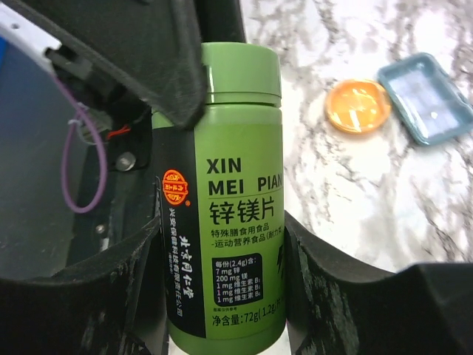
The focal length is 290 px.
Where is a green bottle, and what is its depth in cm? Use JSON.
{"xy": [219, 170], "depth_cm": 9.1}
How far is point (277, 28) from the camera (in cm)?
44.5
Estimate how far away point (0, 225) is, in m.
0.442
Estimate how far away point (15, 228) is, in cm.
43.3
